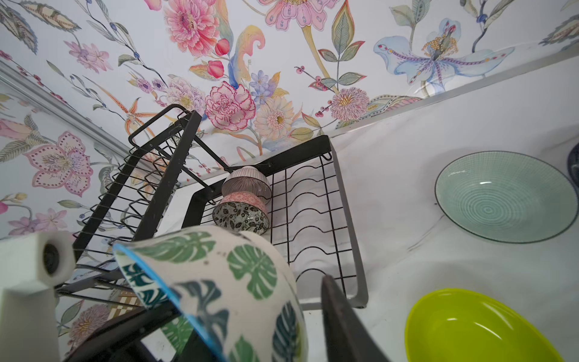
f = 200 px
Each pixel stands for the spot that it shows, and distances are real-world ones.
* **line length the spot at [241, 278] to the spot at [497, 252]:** 33 centimetres
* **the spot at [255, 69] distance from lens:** 46 centimetres
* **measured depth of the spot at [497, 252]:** 25 centimetres
